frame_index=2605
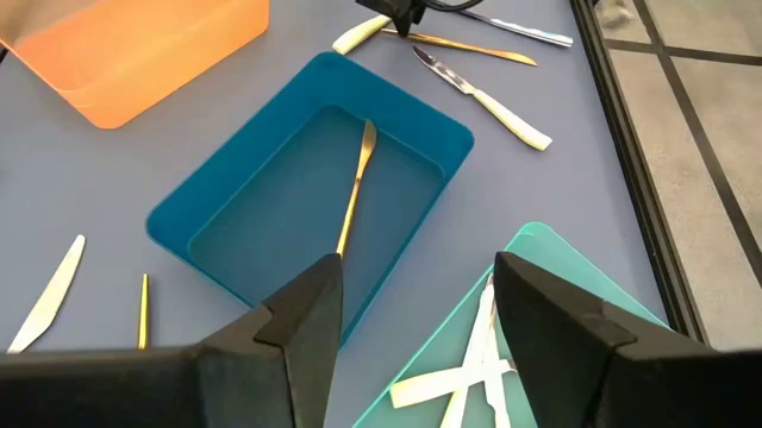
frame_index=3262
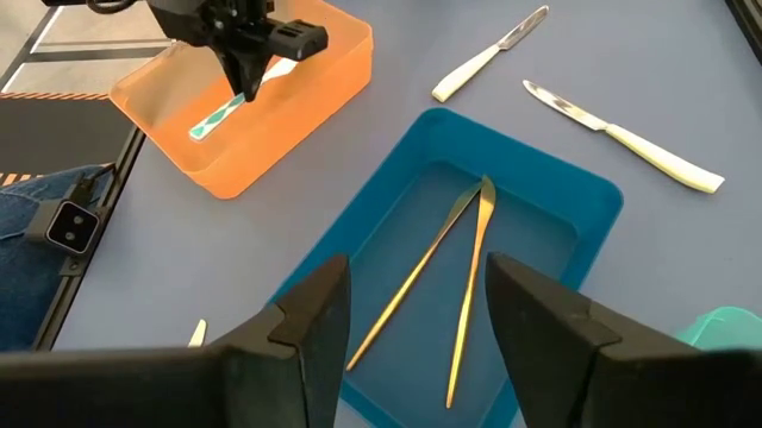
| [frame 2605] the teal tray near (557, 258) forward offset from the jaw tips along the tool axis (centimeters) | 23 |
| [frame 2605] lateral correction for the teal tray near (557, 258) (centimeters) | right 16 |
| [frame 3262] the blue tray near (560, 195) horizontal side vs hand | right |
